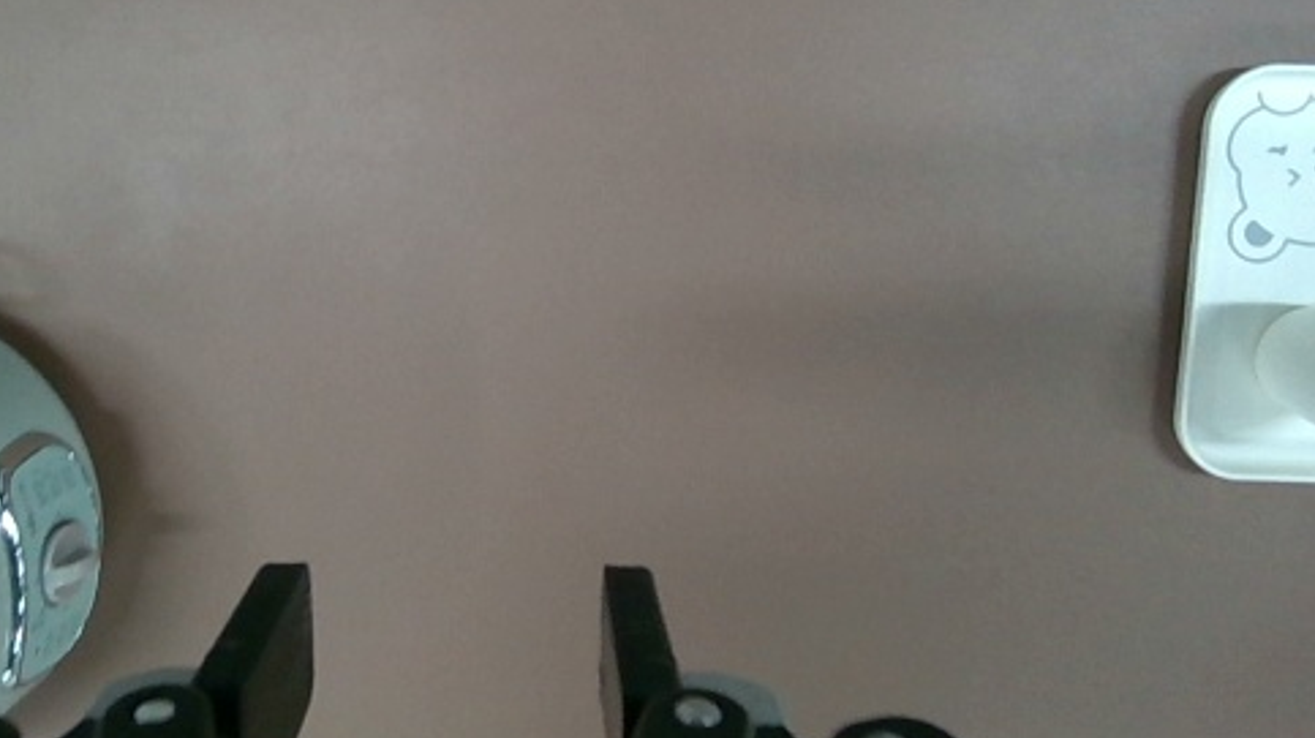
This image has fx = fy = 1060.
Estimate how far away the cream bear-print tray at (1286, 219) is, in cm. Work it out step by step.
Physical span: about 22.1 cm
Edges: (1278, 66), (1278, 480)
Apparent span = 480 - 66 = 414 px
Distance from the camera = focal length * physical span / apparent span = 1060 * 22.1 / 414 = 56.6 cm
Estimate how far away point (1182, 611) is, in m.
0.583
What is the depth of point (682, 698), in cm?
11.8
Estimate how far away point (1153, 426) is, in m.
0.574
